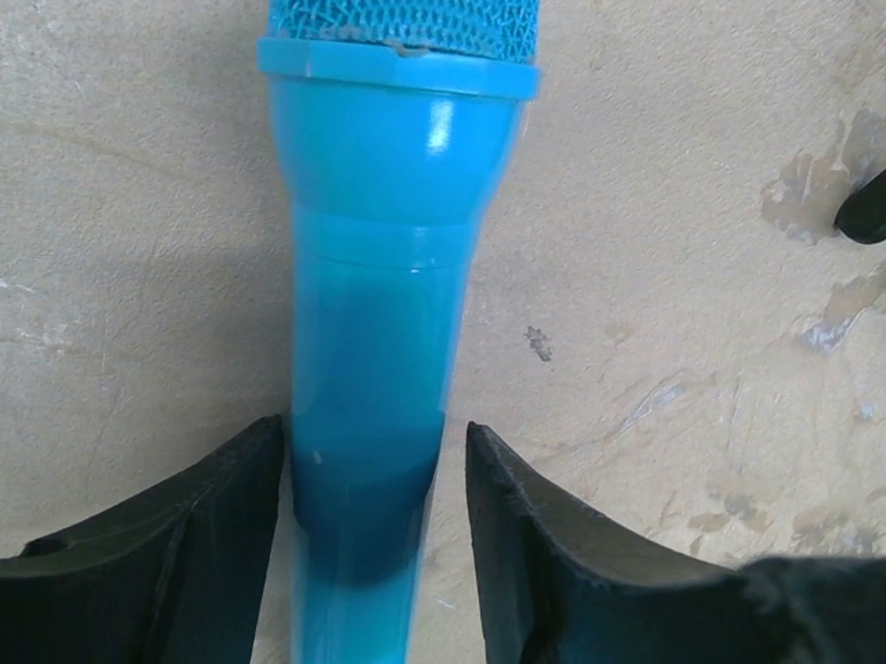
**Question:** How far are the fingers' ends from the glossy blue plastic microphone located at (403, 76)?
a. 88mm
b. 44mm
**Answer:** a

